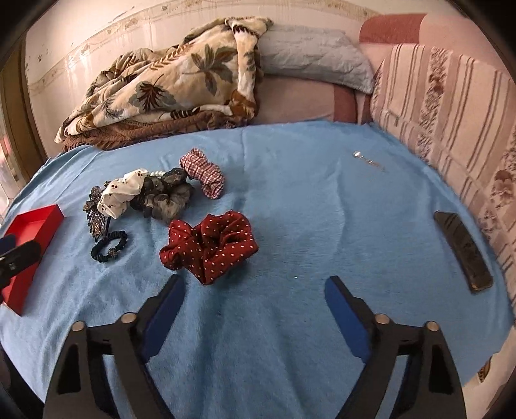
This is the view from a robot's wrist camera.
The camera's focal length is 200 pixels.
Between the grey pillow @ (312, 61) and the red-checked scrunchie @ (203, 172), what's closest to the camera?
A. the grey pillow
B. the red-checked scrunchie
B.
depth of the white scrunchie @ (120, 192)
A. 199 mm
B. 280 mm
A.
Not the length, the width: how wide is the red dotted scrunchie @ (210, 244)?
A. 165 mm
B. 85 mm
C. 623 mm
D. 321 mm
B.
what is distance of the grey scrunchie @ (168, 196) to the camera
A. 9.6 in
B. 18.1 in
A.
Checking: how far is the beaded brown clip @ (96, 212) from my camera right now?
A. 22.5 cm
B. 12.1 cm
A.
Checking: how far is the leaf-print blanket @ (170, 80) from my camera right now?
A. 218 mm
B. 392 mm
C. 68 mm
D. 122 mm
B.
